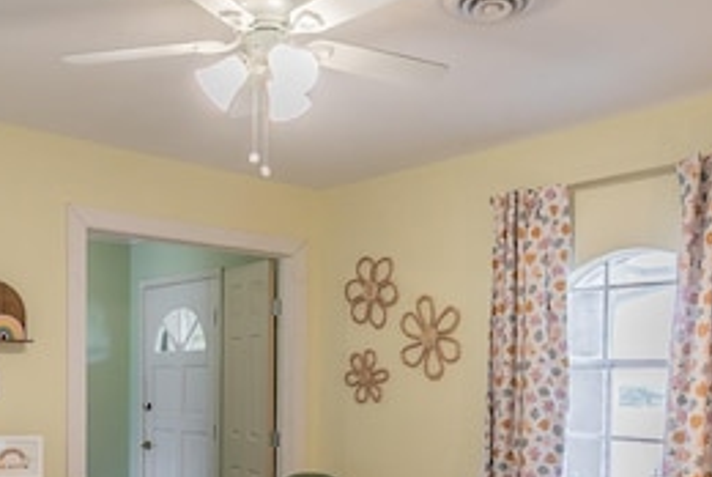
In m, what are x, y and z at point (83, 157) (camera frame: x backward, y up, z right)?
(-3.32, 0.33, -1.18)

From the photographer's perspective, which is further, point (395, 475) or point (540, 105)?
point (395, 475)

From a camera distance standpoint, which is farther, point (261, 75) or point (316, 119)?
point (316, 119)

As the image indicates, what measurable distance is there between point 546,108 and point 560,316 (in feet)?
2.61

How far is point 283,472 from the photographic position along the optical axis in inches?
156

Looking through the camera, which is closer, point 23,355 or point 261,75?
point 261,75

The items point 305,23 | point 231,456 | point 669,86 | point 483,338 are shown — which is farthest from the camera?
point 231,456

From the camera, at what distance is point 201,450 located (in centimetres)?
474

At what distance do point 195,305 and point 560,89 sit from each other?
2.77 meters

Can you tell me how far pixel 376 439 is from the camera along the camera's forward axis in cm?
381

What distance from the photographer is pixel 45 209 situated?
125 inches

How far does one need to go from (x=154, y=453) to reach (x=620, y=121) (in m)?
3.63

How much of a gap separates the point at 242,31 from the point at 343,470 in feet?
8.50

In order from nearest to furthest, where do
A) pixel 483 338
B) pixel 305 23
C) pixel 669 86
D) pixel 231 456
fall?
1. pixel 305 23
2. pixel 669 86
3. pixel 483 338
4. pixel 231 456

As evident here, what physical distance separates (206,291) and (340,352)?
1167 mm

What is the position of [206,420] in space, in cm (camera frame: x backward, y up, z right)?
(-469, -114, -95)

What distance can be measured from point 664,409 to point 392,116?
1514mm

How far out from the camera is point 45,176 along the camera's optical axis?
3.20 meters

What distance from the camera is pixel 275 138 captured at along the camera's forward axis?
336cm

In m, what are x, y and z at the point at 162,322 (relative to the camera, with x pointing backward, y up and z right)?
(-5.18, -0.58, -1.33)

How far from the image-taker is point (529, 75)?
2792 mm

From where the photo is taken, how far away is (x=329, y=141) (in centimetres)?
341

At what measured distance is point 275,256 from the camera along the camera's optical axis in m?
4.10
